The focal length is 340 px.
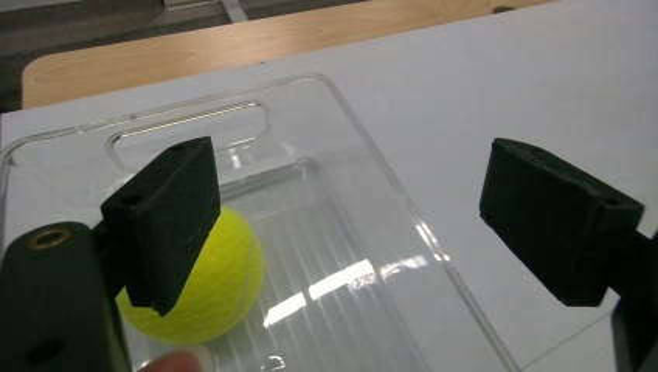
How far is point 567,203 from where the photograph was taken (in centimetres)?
7.3

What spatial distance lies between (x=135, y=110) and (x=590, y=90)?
1.381 feet

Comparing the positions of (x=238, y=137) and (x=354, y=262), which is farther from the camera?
(x=238, y=137)

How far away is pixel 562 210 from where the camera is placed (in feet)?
0.242

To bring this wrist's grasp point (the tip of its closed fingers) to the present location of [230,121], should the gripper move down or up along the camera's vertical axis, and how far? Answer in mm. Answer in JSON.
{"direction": "up", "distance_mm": 47}

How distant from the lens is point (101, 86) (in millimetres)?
310

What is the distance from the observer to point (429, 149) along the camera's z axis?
0.270m

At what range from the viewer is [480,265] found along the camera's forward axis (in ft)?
0.714

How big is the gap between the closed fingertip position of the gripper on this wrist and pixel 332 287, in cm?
11.4

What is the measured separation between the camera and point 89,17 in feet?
4.651

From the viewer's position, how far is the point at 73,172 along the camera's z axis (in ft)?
0.584

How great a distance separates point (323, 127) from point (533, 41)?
27.7 cm

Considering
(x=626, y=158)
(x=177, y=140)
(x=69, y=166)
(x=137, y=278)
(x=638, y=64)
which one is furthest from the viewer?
(x=638, y=64)

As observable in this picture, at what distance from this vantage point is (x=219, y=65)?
33.9 cm

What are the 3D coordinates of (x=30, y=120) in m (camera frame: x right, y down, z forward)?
(-0.227, -0.050, 0.253)

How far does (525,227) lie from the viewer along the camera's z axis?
0.085 metres

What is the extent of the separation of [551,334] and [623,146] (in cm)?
20.1

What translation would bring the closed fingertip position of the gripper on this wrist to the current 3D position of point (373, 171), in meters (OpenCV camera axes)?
(0.028, -0.007, 0.145)

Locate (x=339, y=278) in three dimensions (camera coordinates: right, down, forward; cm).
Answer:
(0.6, 5.6, 20.5)

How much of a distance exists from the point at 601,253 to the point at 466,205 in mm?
179

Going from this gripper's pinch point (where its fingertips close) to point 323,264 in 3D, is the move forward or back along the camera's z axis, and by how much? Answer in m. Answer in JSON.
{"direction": "forward", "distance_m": 0.101}

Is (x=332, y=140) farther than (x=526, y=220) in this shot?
Yes

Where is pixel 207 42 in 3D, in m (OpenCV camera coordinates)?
(-0.130, -0.153, 0.357)

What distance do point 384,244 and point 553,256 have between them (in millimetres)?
146

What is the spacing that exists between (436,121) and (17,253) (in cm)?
28.0

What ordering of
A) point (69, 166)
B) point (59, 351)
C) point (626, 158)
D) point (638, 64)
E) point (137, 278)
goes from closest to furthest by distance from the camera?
point (59, 351) → point (137, 278) → point (69, 166) → point (626, 158) → point (638, 64)

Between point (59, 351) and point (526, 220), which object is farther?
point (526, 220)
